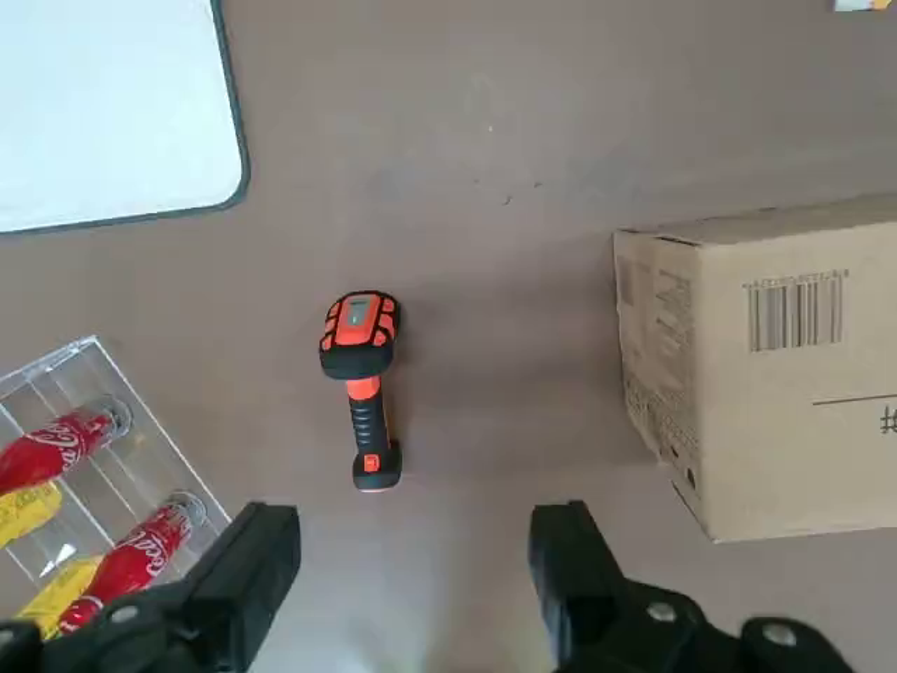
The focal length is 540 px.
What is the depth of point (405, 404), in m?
0.602
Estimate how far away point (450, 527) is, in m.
0.637
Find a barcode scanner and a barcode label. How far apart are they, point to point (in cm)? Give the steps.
Barcode scanner: at (356, 347), depth ≈ 49.4 cm
Barcode label: at (792, 311), depth ≈ 32.2 cm
Gap in the image plane ≈ 29.2 cm
Depth gap = 49.4 − 32.2 = 17.2 cm
Straight-line distance = √(gap in the image plane² + depth gap²) = √(29.2² + 17.2²) = 33.9 cm
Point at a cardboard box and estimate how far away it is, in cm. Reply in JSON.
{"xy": [758, 318], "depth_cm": 32.5}
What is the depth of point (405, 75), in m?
0.519
